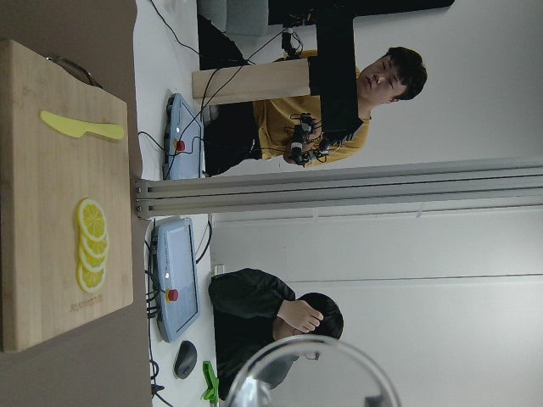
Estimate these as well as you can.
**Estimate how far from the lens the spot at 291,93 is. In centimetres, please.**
132.6 centimetres

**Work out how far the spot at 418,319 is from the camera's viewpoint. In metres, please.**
2.486 metres

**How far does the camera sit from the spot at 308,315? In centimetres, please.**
130.6 centimetres

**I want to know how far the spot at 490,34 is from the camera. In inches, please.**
94.7 inches

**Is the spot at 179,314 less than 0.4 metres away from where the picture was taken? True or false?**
false

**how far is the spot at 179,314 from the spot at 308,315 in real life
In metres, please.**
0.465 metres

